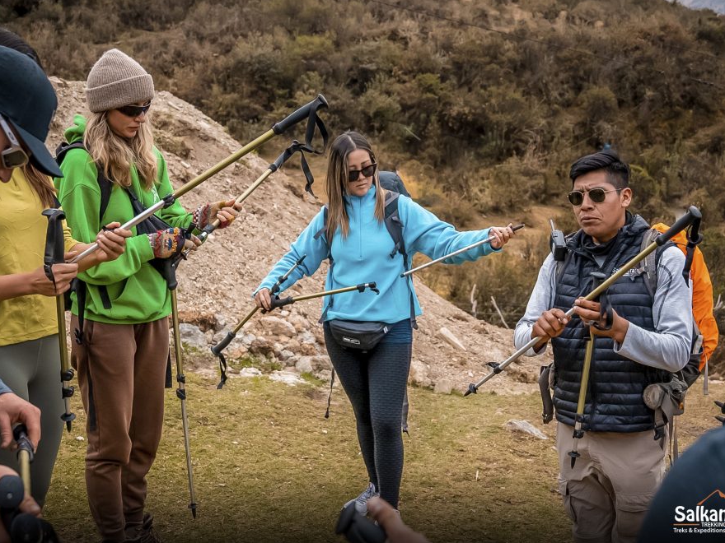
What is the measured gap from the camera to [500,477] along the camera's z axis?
5704 millimetres

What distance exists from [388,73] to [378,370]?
19.4 metres

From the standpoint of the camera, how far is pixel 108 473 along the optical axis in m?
3.51

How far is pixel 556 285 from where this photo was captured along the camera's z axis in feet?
11.7

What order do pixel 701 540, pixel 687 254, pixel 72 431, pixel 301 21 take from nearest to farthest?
1. pixel 701 540
2. pixel 687 254
3. pixel 72 431
4. pixel 301 21

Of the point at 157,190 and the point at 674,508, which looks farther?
the point at 157,190

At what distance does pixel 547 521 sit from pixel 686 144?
741 inches

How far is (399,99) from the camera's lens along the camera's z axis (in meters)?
21.5

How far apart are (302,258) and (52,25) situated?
20.3m

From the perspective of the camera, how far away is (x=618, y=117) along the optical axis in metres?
22.7

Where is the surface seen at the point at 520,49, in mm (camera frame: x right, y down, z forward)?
(4672, -6576, 24422)

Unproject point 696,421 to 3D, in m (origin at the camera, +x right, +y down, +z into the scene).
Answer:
(3.02, 1.36, 7.46)

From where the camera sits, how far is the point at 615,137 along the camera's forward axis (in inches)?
863

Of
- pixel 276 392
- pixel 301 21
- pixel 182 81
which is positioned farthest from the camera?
pixel 301 21

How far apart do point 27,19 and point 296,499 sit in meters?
21.3

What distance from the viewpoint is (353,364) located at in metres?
4.22

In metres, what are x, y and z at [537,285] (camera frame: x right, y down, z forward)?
(0.78, 0.06, 3.67)

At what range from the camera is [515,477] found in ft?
18.8

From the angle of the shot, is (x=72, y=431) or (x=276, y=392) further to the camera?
(x=276, y=392)

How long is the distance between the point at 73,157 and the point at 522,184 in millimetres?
16933

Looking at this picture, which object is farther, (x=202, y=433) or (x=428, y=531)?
(x=202, y=433)

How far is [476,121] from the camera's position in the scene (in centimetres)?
2173

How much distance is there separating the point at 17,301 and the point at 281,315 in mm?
5104
